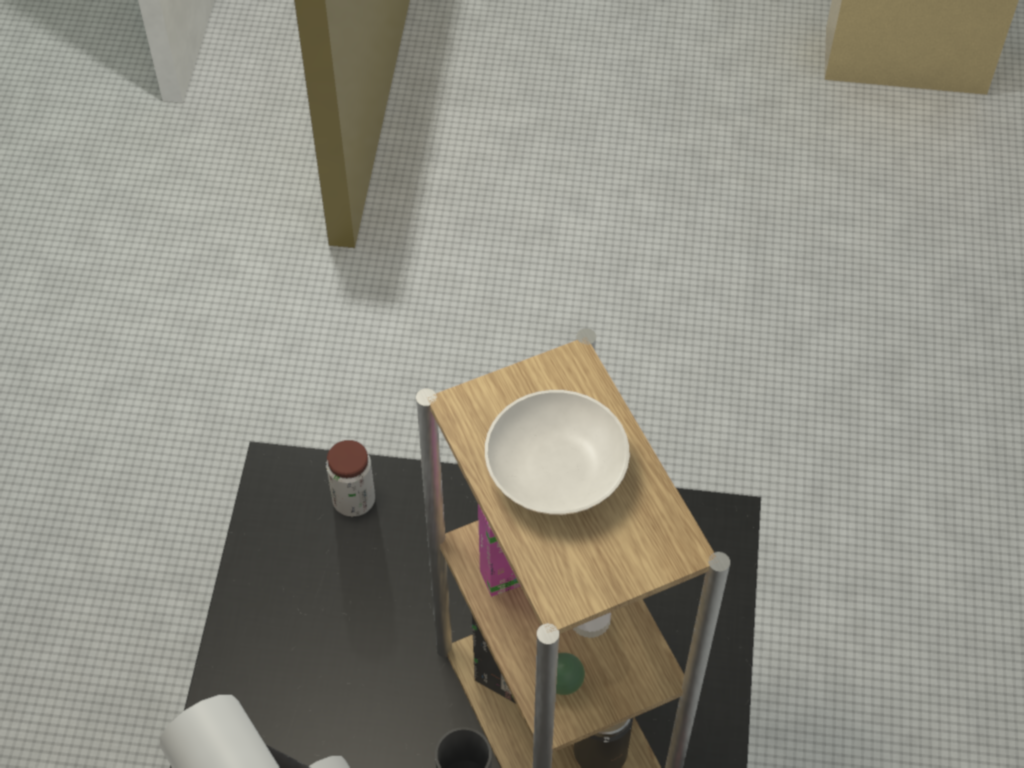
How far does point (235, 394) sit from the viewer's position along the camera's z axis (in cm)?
351.1

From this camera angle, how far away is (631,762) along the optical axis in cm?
227.8

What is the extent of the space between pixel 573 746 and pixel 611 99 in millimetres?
2026

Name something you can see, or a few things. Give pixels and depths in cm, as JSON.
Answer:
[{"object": "bowl", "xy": [557, 452], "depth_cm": 180.2}]

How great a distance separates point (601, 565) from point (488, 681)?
0.63m

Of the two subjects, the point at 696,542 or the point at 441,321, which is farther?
the point at 441,321

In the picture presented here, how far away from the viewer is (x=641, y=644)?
2029mm

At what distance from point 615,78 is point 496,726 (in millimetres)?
2072

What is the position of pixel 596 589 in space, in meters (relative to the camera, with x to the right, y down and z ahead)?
(0.084, 0.205, 1.719)

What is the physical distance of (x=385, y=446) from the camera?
3.44 meters

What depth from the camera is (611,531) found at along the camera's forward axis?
5.758 feet

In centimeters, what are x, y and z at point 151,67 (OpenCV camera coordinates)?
(-84.1, -73.8, 401.3)

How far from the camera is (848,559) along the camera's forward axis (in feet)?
10.84

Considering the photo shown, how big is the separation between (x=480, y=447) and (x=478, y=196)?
2048 millimetres

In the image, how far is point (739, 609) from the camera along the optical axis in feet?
7.92

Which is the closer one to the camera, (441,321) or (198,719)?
(198,719)

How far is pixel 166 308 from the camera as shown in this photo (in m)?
3.63

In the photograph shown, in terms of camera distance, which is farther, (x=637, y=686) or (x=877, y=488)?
(x=877, y=488)
